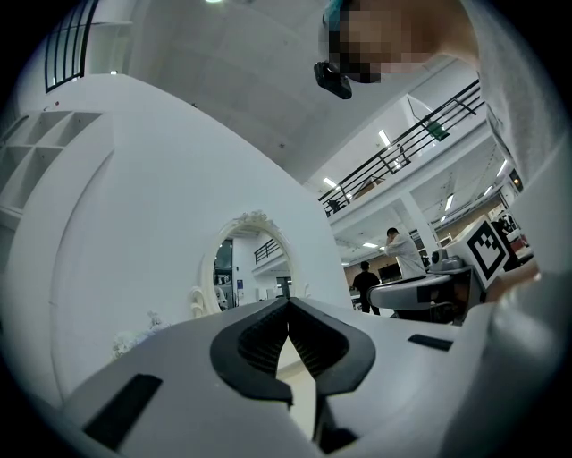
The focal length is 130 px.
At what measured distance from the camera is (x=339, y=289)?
0.893 m

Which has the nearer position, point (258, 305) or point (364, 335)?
point (364, 335)

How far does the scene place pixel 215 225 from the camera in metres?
0.578

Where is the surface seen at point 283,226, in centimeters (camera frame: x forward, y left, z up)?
(80.8, 1.9, 3.1)

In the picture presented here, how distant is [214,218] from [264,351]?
62.4 centimetres

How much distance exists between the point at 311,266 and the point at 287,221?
316mm

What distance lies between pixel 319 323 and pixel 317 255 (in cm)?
84.4

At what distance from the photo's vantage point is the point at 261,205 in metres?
0.778

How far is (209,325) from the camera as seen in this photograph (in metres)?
0.062

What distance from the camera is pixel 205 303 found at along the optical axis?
1.393 feet

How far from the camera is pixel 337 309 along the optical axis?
8.3 cm

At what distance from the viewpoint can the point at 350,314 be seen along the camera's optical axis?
0.246 feet

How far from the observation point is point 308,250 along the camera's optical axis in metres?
0.852

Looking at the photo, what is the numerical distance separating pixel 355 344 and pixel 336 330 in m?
0.014

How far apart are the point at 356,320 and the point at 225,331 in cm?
7.4

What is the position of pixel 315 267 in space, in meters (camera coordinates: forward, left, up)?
(0.826, -0.178, -0.222)

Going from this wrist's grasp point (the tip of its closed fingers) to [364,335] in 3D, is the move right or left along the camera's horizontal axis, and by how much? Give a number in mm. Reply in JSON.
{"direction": "right", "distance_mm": 31}

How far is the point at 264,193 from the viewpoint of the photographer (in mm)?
829

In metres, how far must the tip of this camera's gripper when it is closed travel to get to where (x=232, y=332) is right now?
0.063

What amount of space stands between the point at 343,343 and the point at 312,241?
0.868m

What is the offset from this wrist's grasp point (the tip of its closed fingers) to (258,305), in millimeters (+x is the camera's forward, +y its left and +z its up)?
(-19, 29, 0)

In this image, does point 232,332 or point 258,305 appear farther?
point 258,305

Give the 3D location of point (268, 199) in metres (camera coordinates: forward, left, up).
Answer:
(0.828, 0.115, 0.200)
